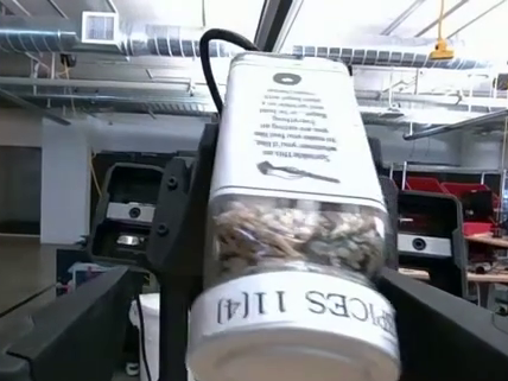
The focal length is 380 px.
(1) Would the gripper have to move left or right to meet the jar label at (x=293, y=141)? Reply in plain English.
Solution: Right, no doubt.
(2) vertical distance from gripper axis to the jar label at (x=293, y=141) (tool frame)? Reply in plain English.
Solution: Roughly 0.037 m up.
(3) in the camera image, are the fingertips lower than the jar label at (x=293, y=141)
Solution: Yes.
